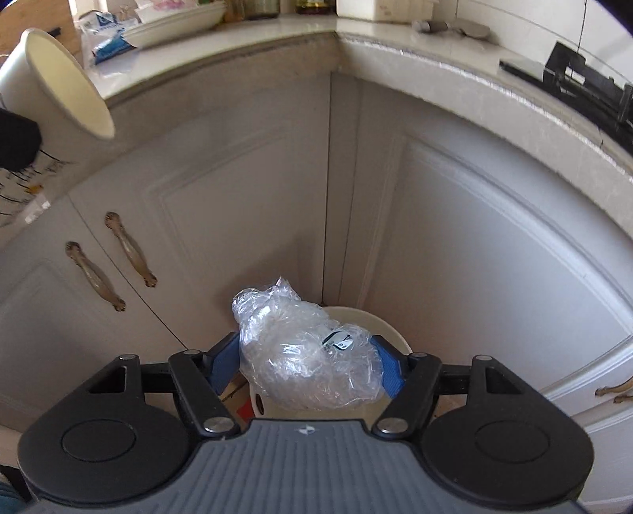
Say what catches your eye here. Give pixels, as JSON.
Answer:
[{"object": "round white bin", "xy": [382, 322]}, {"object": "crumpled clear plastic bag", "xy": [293, 348]}]

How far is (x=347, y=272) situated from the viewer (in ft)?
2.324

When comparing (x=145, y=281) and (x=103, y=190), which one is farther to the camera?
(x=145, y=281)

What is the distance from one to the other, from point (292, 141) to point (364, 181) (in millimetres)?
140

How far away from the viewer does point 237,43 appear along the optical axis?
21.8cm

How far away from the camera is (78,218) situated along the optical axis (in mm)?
245

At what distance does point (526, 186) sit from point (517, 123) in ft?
0.307

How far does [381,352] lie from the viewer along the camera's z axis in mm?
120

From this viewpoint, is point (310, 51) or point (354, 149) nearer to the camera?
point (310, 51)

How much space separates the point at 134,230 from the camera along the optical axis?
0.316 m

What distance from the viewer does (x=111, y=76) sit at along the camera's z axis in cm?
21.6

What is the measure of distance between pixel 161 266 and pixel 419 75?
16.03 inches

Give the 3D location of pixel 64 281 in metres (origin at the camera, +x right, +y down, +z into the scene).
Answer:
(-0.294, 0.012, 0.266)

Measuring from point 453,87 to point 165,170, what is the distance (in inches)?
12.75

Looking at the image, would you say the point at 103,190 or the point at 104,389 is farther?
the point at 103,190

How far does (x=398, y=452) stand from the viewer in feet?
0.156

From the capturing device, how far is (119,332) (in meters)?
0.387

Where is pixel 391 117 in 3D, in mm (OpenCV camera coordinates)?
(114, -211, 352)
